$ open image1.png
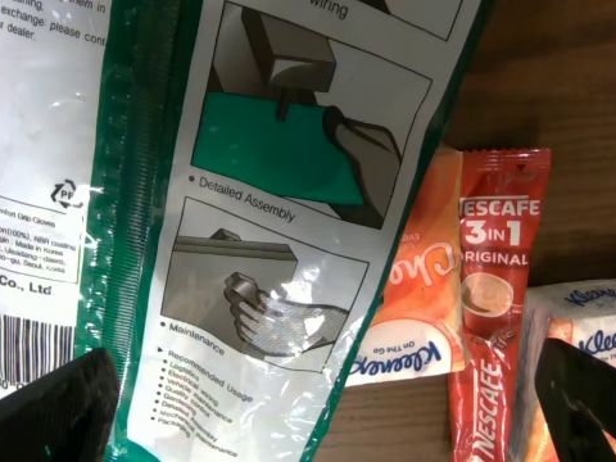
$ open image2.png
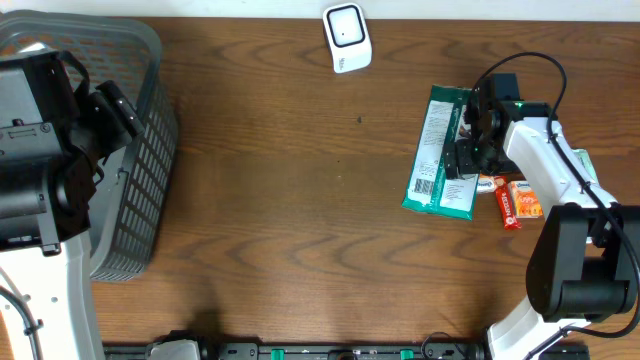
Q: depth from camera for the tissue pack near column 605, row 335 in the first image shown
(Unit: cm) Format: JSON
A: {"estimate_cm": 13.8}
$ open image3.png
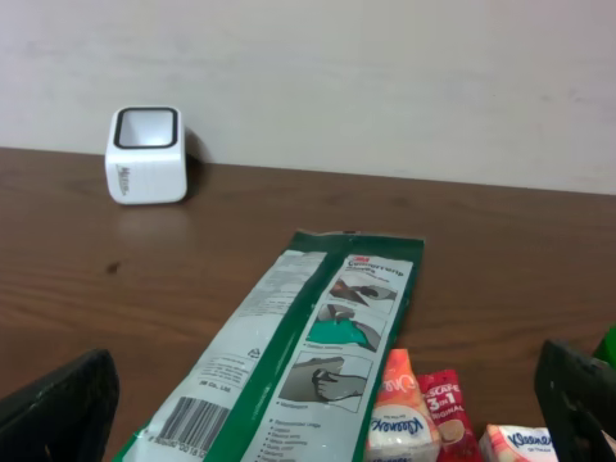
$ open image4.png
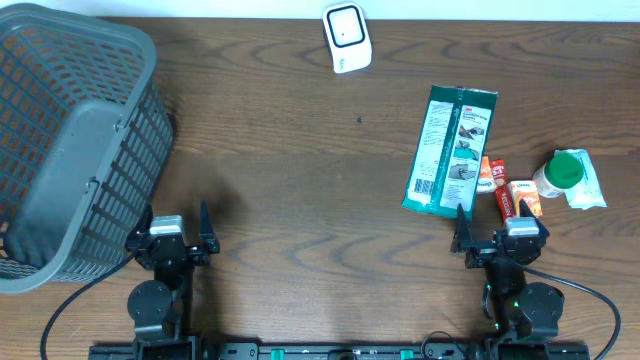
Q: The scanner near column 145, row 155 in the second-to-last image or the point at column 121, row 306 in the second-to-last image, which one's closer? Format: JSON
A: {"estimate": "point at column 121, row 306 in the second-to-last image"}
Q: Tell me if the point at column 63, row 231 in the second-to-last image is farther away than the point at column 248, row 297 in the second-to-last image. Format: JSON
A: {"estimate": true}
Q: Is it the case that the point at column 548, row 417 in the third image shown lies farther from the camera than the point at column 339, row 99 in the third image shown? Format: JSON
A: {"estimate": false}
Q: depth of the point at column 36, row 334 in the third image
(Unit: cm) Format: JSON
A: {"estimate_cm": 32.4}
